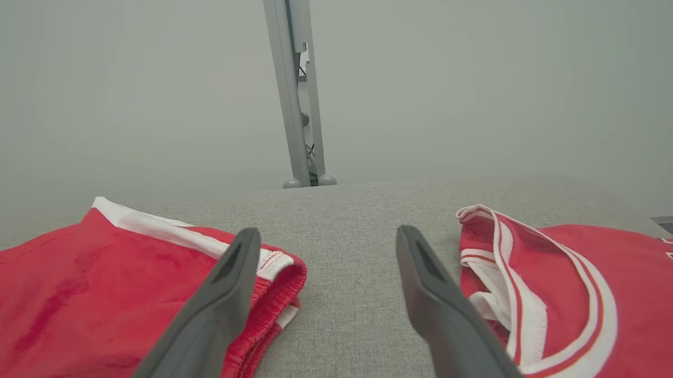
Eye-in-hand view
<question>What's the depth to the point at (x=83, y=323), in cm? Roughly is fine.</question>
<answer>Approximately 21 cm.</answer>
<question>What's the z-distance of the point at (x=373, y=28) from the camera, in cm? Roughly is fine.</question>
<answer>Approximately 62 cm.</answer>
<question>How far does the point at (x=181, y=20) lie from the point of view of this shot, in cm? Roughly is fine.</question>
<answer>Approximately 60 cm.</answer>
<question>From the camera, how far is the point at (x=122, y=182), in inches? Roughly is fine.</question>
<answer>Approximately 29 in.</answer>
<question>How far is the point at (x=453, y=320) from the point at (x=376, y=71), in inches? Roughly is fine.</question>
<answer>Approximately 25 in.</answer>
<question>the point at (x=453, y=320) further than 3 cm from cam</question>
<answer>Yes.</answer>
